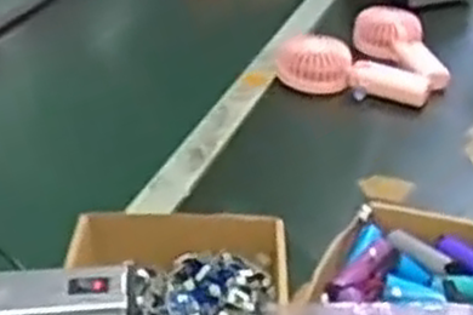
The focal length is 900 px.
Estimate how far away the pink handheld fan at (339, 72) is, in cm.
107.6
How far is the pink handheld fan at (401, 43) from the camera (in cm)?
113.0
